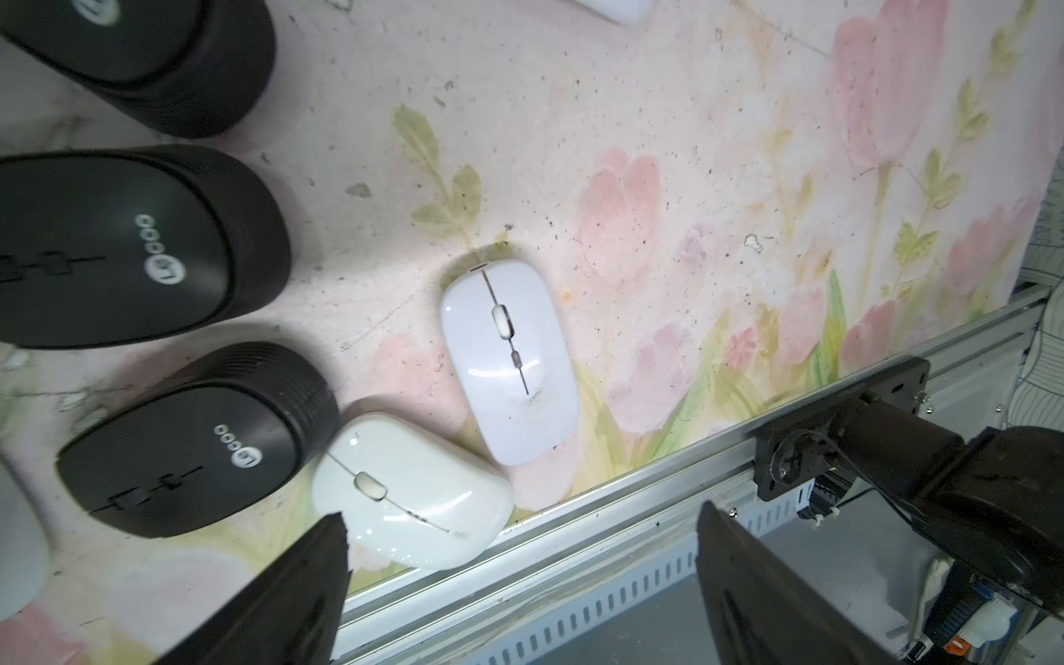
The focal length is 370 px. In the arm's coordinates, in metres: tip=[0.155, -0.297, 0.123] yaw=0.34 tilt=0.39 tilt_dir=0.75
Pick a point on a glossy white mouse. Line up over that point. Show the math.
Glossy white mouse: at (504, 336)
Where the gripper would land: (455, 375)
Offset right in the picture ≈ 0.024 m
Offset up in the picture ≈ 0.017 m
Picture right, in the arm's axes = (cos(yaw), sin(yaw)) = (cos(0.34), sin(0.34)) = (0.943, 0.333)
Picture up, in the arm's axes = (-sin(yaw), cos(yaw)) = (-0.333, 0.943)
Move = offset right * picture right + offset up * picture up = 0.024 * (0.943, 0.333) + 0.017 * (-0.333, 0.943) = (0.017, 0.024) m
New position = tip + move = (0.155, -0.297) + (0.017, 0.024) = (0.172, -0.273) m
Distance to move = sqrt(0.017^2 + 0.024^2) = 0.029 m
Lined up before moving (within 0.02 m)? 0.029 >= 0.02, so no
